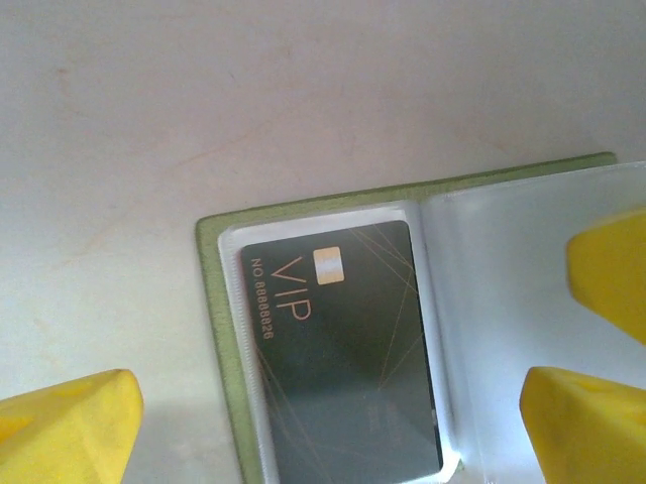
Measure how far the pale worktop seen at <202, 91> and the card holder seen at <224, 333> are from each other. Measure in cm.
Around 8.1 centimetres
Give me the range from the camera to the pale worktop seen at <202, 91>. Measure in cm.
Around 13.1 centimetres
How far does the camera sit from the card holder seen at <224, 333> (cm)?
Around 13.1 centimetres
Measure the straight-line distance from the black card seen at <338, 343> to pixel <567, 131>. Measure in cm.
Around 11.9 centimetres
